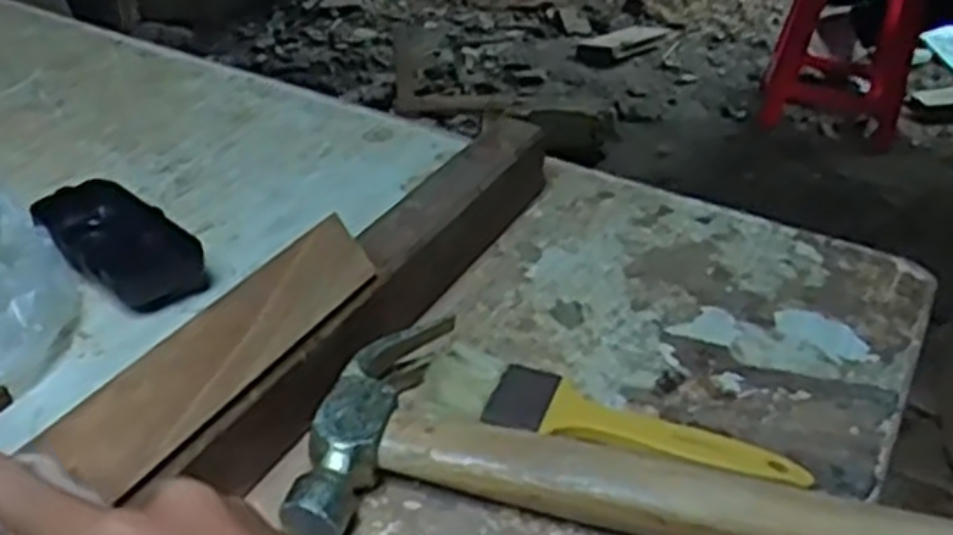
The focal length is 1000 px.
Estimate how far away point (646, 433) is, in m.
0.452
